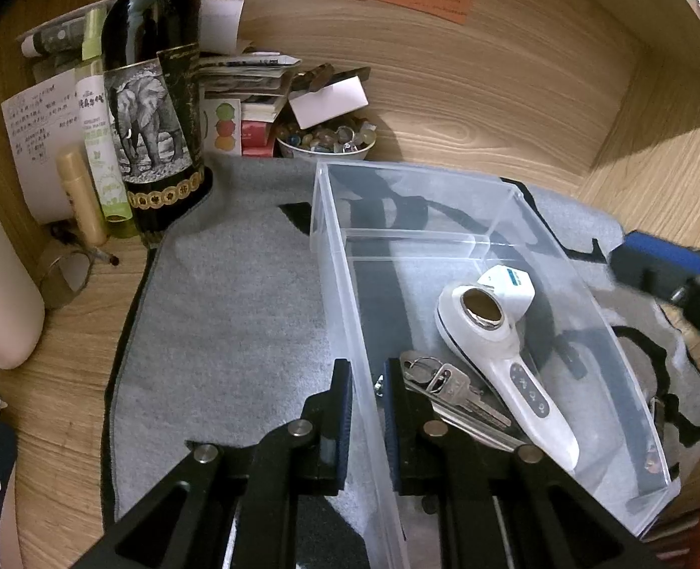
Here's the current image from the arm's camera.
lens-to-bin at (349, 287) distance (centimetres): 12.3
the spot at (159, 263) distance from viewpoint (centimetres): 19.0
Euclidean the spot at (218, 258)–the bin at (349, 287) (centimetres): 13.7
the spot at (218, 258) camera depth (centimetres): 21.5
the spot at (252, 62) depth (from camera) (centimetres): 20.0
